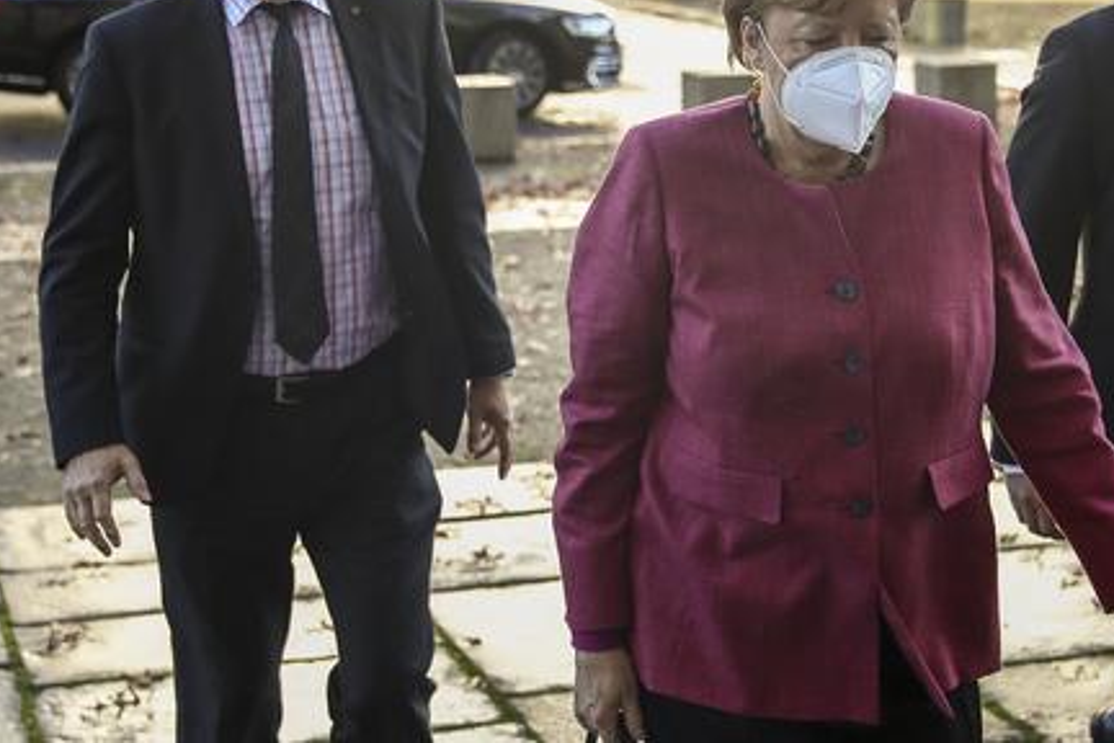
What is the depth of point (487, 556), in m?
6.926
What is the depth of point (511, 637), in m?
6.145
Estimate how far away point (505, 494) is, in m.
7.684
